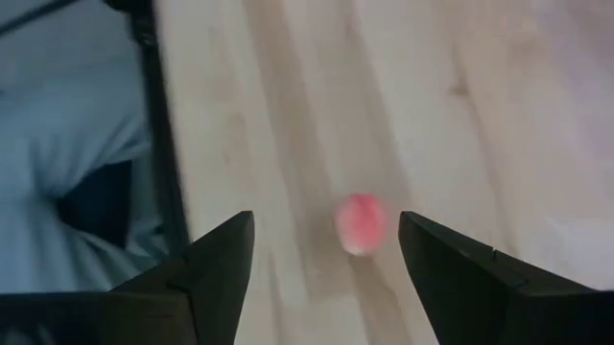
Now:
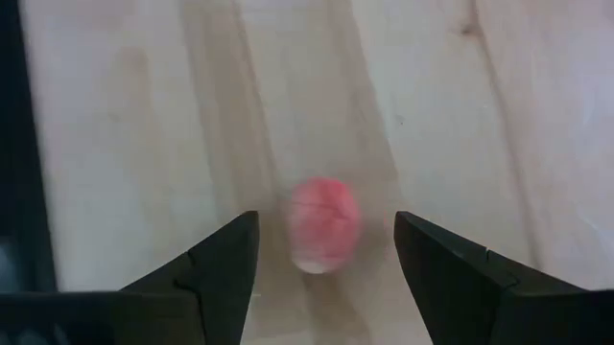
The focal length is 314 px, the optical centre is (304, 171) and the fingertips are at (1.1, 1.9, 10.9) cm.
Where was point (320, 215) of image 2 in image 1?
[359, 217]
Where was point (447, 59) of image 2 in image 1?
[445, 113]
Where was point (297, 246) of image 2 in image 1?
[345, 237]
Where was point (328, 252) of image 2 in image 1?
[364, 240]
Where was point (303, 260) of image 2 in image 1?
[349, 246]
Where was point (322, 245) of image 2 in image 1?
[361, 236]
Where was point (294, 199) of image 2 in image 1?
[340, 207]
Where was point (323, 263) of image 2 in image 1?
[361, 246]
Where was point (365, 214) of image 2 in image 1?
[389, 216]
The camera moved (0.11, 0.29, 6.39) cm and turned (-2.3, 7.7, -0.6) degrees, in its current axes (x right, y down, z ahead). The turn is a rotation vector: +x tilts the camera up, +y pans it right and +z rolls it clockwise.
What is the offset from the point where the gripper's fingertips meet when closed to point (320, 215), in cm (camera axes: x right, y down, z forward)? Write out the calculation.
Same point in image 1: (359, 217)
Lens distortion: small, but the point shifts too little to triangulate reliably
Depth by eye ≈ 10.2 cm
Right of the camera = (x - centre x) * depth / focal length = (320 - 304) * 10.2 / 314 = 0.5 cm
Down from the camera = (y - centre y) * depth / focal length = (215 - 171) * 10.2 / 314 = 1.4 cm
From the fingertips = (right, down, depth) - fingertips = (0.5, 1.4, 10.2) - (1.1, 1.9, 10.9) = (-0.6, -0.5, -0.7) cm
Between the fingers? yes
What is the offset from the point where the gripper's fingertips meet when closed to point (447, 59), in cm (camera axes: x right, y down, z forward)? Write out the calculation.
Same point in image 1: (445, 113)
Lens distortion: small
Corrected for the turn = (445, 113) rotated by (2.3, -7.7, 0.6) degrees = (398, 104)
Shift in x = 398 - 447 = -49 px
Pixels from centre = 398 - 304 = 94 px
Depth = (focal length * move right - pixels from centre * move ahead) / shift = (314 * 0.11 - 94 * 6.39) / (-49) = (34.54 - 600.66) / (-49) = -566.12 / (-49) = 11.6 cm
Right of the camera = (x - centre x) * depth / focal length = (447 - 304) * 11.6 / 314 = 5.3 cm
Down from the camera = (y - centre y) * depth / focal length = (59 - 171) * 11.6 / 314 = -4.1 cm
From the fingertips = (right, down, depth) - fingertips = (5.3, -4.1, 11.6) - (1.1, 1.9, 10.9) = (4.2, -6.0, 0.7) cm
Between the fingers? no
